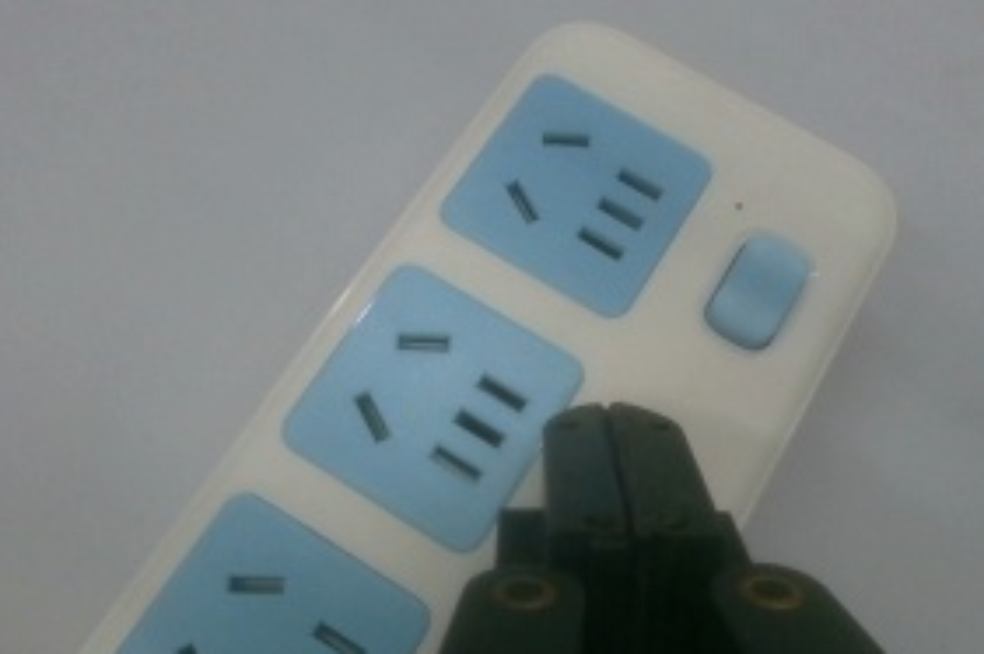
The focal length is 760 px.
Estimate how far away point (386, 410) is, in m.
0.115
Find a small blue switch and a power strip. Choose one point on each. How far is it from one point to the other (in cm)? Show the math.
Small blue switch: at (768, 271), depth: about 12.3 cm
Power strip: at (628, 257), depth: about 12.4 cm
Difference across the image: about 2.3 cm
Depth difference = 12.4 - 12.3 = 0.1 cm
Straight-line distance = sqrt(difference across the image^2 + depth difference^2) = sqrt(2.3^2 + 0.1^2) = 2.3 cm
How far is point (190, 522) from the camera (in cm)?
11.0
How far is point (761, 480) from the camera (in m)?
0.116
